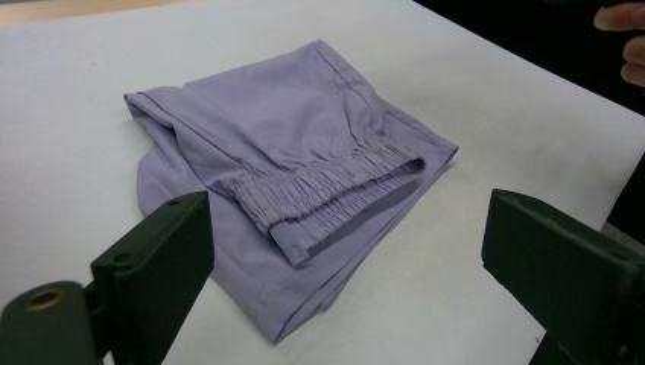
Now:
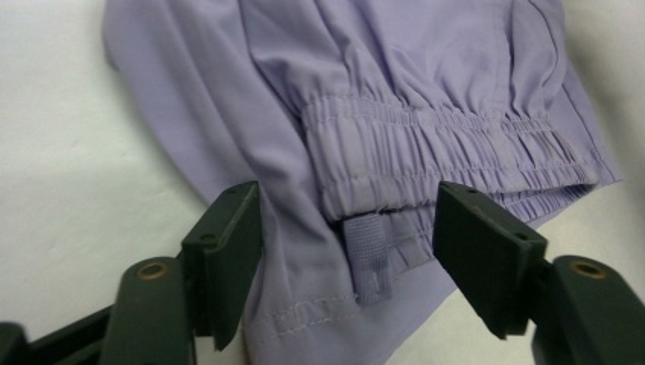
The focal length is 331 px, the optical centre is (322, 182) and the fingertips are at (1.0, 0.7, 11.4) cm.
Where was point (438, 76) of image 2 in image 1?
[310, 150]
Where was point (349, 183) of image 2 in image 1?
[263, 213]
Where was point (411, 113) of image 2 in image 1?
[292, 173]
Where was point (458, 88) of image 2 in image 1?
[321, 150]
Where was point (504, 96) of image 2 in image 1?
[350, 141]
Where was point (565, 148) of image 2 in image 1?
[392, 149]
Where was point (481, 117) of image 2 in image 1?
[337, 157]
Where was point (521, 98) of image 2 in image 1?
[361, 137]
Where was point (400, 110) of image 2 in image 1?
[286, 175]
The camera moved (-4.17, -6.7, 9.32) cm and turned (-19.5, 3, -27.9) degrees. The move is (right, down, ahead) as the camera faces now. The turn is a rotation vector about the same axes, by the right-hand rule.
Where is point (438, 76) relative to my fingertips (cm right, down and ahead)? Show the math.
Same point in image 1: (310, 150)
Lens distortion: small
With the camera's turn undone = (310, 150) rotated by (19.5, -3, 27.9) degrees = (338, 25)
Disparity in x = 338 - 438 = -100 px
Pixels from centre = 338 - 322 = 16 px
Depth = (focal length × move right - pixels from centre × move ahead) / disparity = (331 × (-4.17) - 16 × 9.32) / (-100) = (-1380.27 - 149.12) / (-100) = -1529.39 / (-100) = 15.3 cm
Right of the camera = (x - centre x) × depth / focal length = (438 - 322) × 15.3 / 331 = 5.4 cm
Down from the camera = (y - centre y) × depth / focal length = (76 - 182) × 15.3 / 331 = -4.9 cm
From the fingertips = (right, down, depth) - fingertips = (5.4, -4.9, 15.3) - (1.0, 0.7, 11.4) = (4.4, -5.6, 3.9) cm
Between the fingers? no
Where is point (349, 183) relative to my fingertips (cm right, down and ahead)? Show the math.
Same point in image 1: (263, 213)
Lens distortion: small
With the camera's turn undone = (263, 213) rotated by (19.5, -3, 27.9) degrees = (263, 65)
Disparity in y = 65 - 183 = -118 px
Pixels from centre = 65 - 182 = -117 px
Depth = (focal length × move down - pixels from centre × move ahead) / disparity = (331 × (-6.7) - (-117) × 9.32) / (-118) = (-2217.7 - (-1090.44)) / (-118) = -1127.26 / (-118) = 9.6 cm
Right of the camera = (x - centre x) × depth / focal length = (349 - 322) × 9.6 / 331 = 0.8 cm
Down from the camera = (y - centre y) × depth / focal length = (183 - 182) × 9.6 / 331 = 0.0 cm
From the fingertips = (right, down, depth) - fingertips = (0.8, 0.0, 9.6) - (1.0, 0.7, 11.4) = (-0.2, -0.7, -1.8) cm
Between the fingers? maybe
